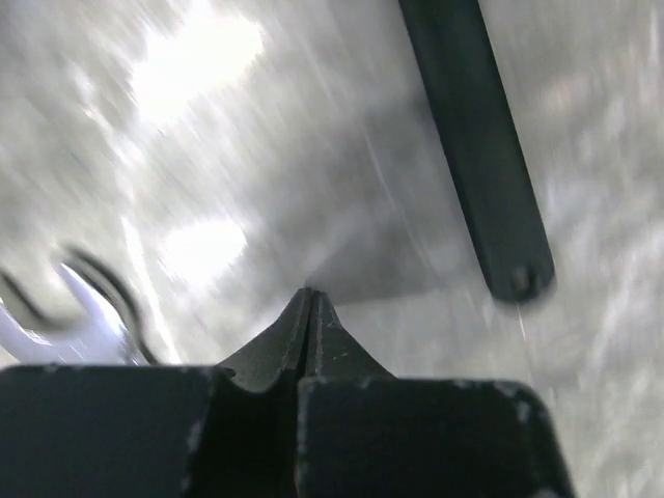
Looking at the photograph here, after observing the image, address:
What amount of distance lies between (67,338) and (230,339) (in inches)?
2.41

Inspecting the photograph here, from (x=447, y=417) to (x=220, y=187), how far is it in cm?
11.6

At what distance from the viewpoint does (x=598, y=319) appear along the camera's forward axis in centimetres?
16.6

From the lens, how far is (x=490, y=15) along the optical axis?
11.4 cm

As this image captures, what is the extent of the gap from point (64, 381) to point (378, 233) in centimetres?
11.8

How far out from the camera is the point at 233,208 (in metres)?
0.14

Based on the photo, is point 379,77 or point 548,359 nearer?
point 379,77

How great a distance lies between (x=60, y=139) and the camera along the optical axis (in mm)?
123

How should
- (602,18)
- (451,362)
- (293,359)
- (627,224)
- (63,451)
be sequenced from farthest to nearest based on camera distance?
1. (451,362)
2. (627,224)
3. (602,18)
4. (293,359)
5. (63,451)

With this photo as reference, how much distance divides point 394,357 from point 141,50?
0.461ft

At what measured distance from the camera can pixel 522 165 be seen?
13.1 cm

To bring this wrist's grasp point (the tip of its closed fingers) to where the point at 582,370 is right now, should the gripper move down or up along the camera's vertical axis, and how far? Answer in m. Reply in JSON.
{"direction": "down", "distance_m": 0.035}

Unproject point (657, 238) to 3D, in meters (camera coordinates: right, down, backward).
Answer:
(0.122, -0.005, -0.150)

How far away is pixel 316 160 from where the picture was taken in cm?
13.1

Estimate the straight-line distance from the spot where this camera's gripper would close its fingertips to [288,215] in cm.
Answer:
3.3

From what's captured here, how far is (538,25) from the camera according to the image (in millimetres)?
116

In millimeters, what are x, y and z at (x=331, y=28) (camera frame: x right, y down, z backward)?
(0, -63, -114)

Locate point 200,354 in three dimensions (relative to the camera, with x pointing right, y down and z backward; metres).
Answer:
(-0.052, 0.041, -0.164)

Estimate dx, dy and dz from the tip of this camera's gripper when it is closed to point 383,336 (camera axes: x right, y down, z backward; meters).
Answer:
(0.027, 0.017, -0.015)

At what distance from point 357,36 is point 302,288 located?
8.4 centimetres

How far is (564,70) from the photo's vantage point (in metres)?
0.12

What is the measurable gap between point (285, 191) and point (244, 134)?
22 mm

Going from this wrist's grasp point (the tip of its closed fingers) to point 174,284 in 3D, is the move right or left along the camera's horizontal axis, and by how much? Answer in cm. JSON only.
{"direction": "left", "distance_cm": 5.1}

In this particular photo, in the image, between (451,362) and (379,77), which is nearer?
(379,77)

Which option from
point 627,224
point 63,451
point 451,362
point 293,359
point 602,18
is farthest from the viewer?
point 451,362

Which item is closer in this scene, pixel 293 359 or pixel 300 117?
pixel 293 359

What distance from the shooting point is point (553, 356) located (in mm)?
174
